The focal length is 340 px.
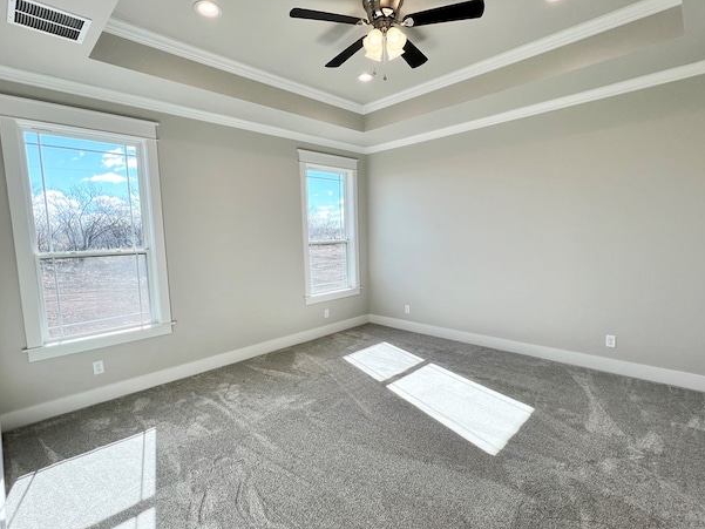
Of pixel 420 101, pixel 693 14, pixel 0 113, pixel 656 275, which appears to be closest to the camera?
pixel 693 14

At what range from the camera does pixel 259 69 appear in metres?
3.24

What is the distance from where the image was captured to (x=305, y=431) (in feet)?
8.30

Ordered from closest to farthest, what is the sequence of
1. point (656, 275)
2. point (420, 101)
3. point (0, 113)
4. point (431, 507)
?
point (431, 507) < point (0, 113) < point (656, 275) < point (420, 101)

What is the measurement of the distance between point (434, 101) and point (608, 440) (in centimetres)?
334

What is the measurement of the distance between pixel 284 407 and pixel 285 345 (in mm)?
1511

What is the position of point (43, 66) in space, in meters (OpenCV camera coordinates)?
(-2.24, -1.44, 2.53)

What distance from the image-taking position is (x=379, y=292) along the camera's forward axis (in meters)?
5.29

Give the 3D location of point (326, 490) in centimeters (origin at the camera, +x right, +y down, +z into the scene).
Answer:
(-15, 129, 192)

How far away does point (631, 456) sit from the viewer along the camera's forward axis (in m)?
2.12

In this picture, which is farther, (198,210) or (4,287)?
(198,210)

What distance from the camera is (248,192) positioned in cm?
393

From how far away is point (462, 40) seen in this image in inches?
111

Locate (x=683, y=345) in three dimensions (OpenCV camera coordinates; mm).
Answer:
(2899, 710, 2955)

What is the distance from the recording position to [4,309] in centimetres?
258

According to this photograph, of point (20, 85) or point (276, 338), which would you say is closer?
point (20, 85)

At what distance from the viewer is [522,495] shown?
6.03 ft

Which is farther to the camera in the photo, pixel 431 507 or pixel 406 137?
pixel 406 137

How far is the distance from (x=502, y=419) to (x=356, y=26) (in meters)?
3.22

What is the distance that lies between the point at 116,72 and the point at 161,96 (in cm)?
47

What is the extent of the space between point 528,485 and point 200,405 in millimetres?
2531

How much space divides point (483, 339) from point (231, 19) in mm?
4042

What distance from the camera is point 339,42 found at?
2849mm
